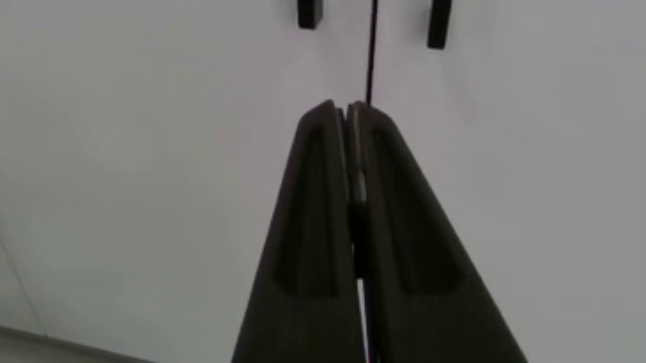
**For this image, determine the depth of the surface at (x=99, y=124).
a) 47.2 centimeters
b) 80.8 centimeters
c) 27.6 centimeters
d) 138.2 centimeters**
a

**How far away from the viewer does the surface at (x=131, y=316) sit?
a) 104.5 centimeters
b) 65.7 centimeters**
b

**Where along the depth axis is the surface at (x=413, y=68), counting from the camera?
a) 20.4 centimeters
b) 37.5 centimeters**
b

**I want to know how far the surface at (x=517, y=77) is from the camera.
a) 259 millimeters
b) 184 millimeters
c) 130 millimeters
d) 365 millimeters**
d

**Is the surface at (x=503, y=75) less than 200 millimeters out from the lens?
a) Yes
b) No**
b

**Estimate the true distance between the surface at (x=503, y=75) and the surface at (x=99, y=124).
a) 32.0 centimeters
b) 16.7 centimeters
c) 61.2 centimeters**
a

